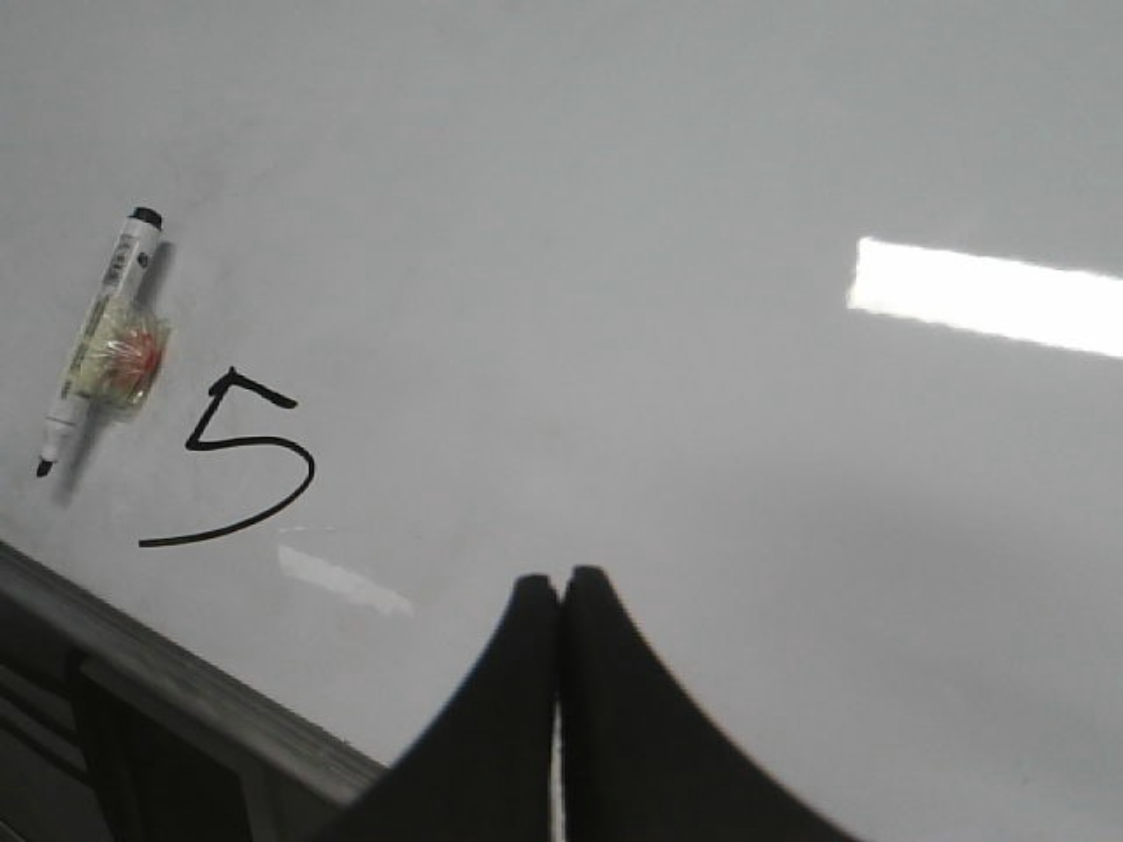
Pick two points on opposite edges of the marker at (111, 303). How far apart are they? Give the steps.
Actual span ≈ 13.2 cm
Edges: (40, 476), (150, 210)
Span in pixels = √((150 − 40)² + (476 − 210)²) = 288 px
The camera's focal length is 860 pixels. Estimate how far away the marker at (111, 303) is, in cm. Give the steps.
Depth = focal length × actual span ÷ span in pixels = 860 × 13.2 ÷ 288 = 39.4 cm
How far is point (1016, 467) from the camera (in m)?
0.266
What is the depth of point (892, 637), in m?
0.266
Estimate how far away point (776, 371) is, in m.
0.300
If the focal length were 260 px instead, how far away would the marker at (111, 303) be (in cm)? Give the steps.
Depth = focal length × actual span ÷ span in pixels = 260 × 13.2 ÷ 288 = 11.9 cm
